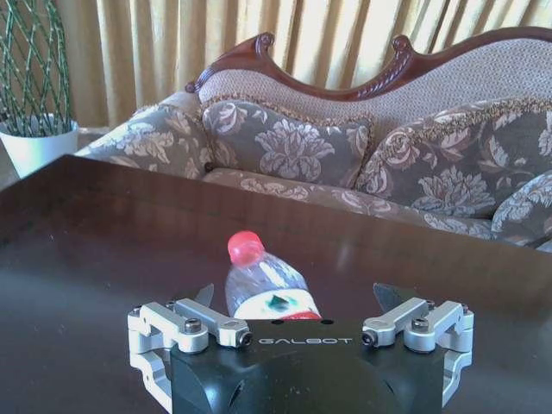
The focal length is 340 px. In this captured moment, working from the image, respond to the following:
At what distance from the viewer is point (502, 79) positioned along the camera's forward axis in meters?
1.340

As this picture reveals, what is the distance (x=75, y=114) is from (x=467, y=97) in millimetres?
2347

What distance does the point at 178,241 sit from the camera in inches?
14.64

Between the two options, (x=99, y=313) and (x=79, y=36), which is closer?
(x=99, y=313)

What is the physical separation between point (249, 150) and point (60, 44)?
100.6cm

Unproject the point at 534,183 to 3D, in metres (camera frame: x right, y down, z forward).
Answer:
(0.923, -0.102, 1.209)

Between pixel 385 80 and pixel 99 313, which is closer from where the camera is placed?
pixel 99 313

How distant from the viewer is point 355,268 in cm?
37.5

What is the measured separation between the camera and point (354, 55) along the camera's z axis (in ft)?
6.313

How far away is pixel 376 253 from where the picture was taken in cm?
40.4

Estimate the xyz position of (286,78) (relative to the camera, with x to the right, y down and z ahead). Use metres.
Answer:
(0.042, -0.602, 1.525)

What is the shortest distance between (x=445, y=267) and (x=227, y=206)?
27.6 centimetres

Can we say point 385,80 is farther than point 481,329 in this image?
Yes

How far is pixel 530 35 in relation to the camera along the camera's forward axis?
1.326m

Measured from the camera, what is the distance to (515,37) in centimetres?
133.5

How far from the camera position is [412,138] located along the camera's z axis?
1.297 metres

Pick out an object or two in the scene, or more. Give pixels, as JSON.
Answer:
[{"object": "plastic bottle", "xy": [262, 285]}]

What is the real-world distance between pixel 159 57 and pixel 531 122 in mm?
1954
